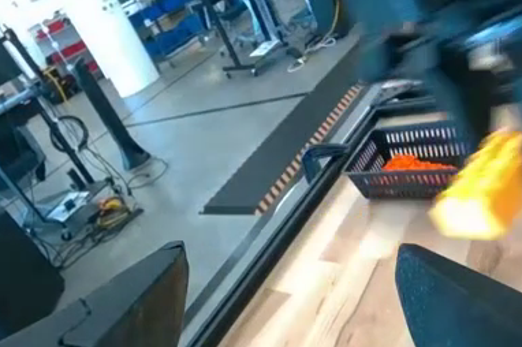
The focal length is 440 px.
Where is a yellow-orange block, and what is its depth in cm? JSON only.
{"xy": [478, 205], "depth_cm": 22.5}
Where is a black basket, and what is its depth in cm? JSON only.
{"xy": [424, 140], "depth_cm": 58.5}
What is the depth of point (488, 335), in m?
0.07
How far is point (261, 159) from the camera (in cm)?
285.1
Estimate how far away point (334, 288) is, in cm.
47.6
